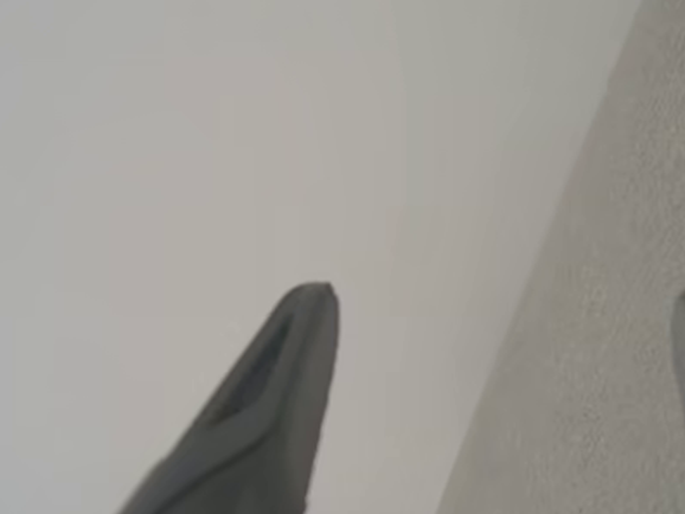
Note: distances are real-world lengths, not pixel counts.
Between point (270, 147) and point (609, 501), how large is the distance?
400mm

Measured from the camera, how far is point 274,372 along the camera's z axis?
0.098 m

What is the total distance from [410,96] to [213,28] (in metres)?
0.142

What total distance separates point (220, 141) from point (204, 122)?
18mm

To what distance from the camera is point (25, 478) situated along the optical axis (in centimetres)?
77.8

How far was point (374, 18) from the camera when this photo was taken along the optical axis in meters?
0.581

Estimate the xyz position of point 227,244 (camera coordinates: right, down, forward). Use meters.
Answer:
(-0.085, -0.010, 0.672)

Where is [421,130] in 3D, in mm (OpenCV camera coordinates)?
(57, -92, 622)

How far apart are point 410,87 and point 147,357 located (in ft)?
0.997

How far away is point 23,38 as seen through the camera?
1.877ft

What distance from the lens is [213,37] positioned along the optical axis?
1.914ft

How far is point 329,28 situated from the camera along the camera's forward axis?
0.585 meters

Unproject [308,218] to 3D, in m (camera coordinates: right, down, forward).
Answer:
(-0.025, -0.029, 0.655)

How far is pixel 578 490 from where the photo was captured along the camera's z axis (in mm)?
319

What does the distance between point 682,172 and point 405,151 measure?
0.367 metres

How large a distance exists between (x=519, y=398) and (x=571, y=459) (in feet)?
0.293

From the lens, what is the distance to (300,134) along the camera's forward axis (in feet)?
2.049

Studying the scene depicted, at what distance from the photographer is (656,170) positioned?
293 millimetres
